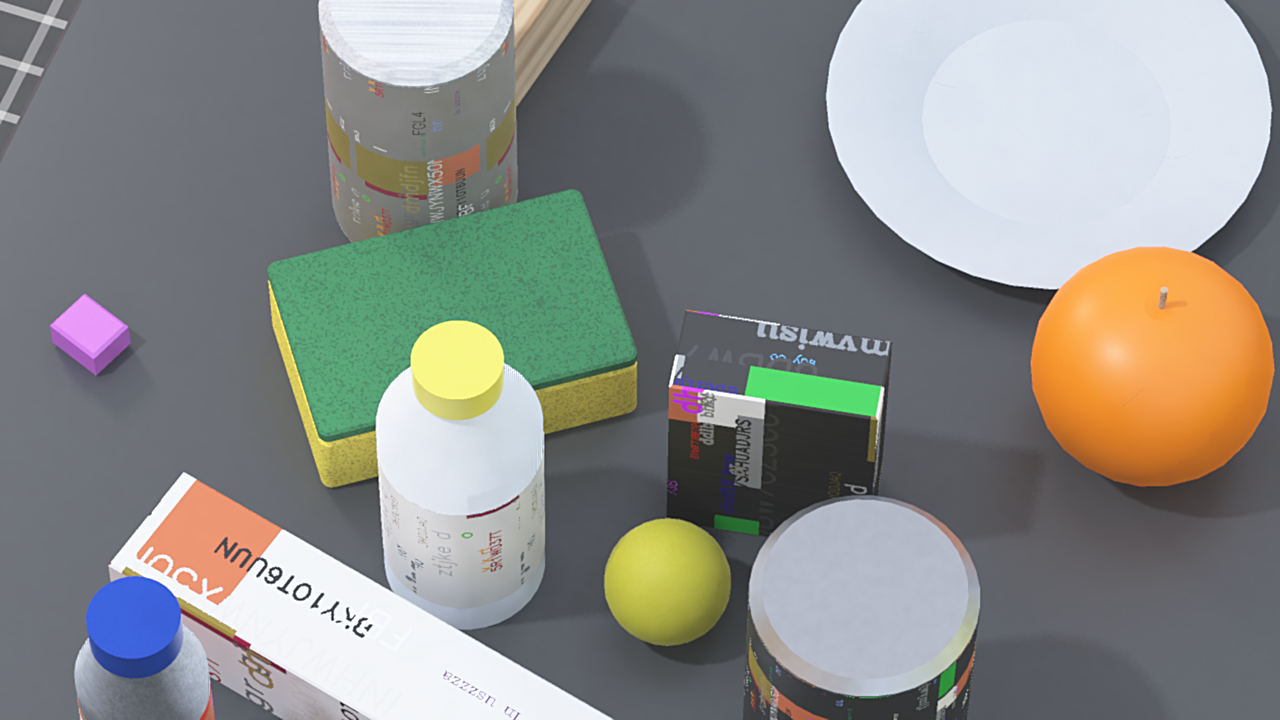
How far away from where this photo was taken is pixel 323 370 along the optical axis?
6.285ft

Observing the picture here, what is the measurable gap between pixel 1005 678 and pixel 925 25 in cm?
26.5

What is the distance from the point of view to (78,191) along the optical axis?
1998 millimetres

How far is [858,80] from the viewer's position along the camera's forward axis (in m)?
2.009

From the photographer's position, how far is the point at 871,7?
2024 mm

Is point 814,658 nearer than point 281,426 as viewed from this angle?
Yes

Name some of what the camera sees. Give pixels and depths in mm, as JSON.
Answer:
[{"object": "bottle", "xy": [462, 480], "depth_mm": 1826}, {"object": "ball", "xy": [667, 582], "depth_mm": 1869}]

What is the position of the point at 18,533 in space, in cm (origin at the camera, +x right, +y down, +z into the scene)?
(-21.3, 6.0, 192.3)

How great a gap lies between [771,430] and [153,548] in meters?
0.210

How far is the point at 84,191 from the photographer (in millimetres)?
1998

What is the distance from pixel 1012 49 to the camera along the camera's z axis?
2.029 m

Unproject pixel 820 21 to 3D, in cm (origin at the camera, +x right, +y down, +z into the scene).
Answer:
(6.6, -12.3, 204.0)

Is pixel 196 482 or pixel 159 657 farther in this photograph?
pixel 196 482

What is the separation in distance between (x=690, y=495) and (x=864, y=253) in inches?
5.11

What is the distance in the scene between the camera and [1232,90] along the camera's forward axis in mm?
2009

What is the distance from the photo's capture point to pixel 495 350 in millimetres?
1812

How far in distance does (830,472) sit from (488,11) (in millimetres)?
194
